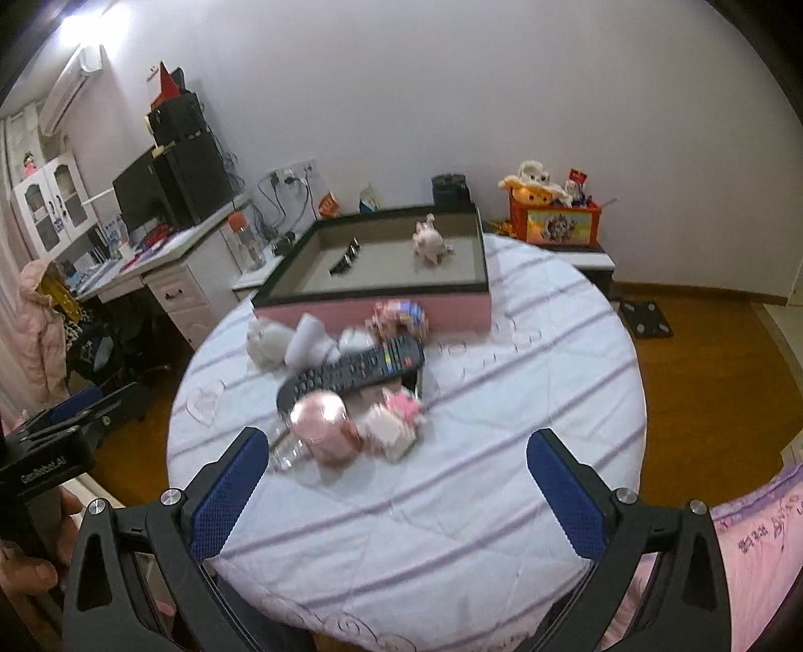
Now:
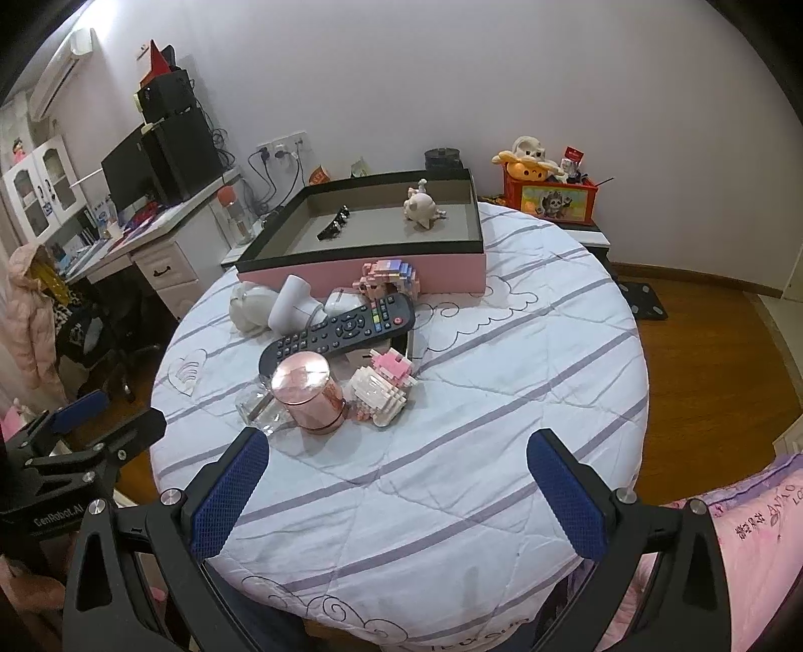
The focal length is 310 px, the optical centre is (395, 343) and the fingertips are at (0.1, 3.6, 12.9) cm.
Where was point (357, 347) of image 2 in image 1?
[370, 385]
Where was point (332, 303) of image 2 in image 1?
[346, 341]
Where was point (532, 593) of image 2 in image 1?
[531, 610]
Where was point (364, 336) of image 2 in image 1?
[376, 376]
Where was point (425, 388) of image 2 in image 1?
[433, 424]
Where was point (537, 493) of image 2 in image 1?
[536, 519]
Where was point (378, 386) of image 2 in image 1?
[390, 423]
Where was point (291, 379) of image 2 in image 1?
[309, 416]
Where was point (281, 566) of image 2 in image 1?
[299, 587]
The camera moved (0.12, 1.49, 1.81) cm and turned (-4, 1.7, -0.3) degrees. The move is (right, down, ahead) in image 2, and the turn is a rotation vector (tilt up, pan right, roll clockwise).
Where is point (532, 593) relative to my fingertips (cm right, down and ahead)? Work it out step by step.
Same point in image 1: (531, 610)
Lens distortion: too large to triangulate
Depth: about 12.8 cm
Right of the camera: about 8.3 cm
Down from the camera: about 15.2 cm
From the fingertips = (right, down, depth) - fingertips = (8.3, 15.2, 12.8) - (0.1, 3.6, 12.9) = (8.2, 11.6, -0.1) cm
Is that point where the fingertips would close? no
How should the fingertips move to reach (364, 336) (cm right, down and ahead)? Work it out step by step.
Same point in image 1: (376, 376)
Lens distortion: small
Corrected for the turn = (376, 376) rotated by (4, -1.7, 0.3) degrees = (367, 354)
Disparity in y = 354 - 336 = 18 px
Pixels from centre = 354 - 343 = 11 px
Depth = (focal length * move down - pixels from centre * move ahead) / disparity = (310 * 1.49 - 11 * 1.81) / 18 = (461.9 - 19.91) / 18 = 441.99 / 18 = 24.6 cm
Right of the camera = (x - centre x) * depth / focal length = (364 - 395) * 24.6 / 310 = -2.5 cm
Down from the camera = (y - centre y) * depth / focal length = (336 - 343) * 24.6 / 310 = -0.6 cm
From the fingertips = (right, down, depth) - fingertips = (-2.5, -0.6, 24.6) - (0.1, 3.6, 12.9) = (-2.6, -4.2, 11.7) cm
Is that point where the fingertips would close? no
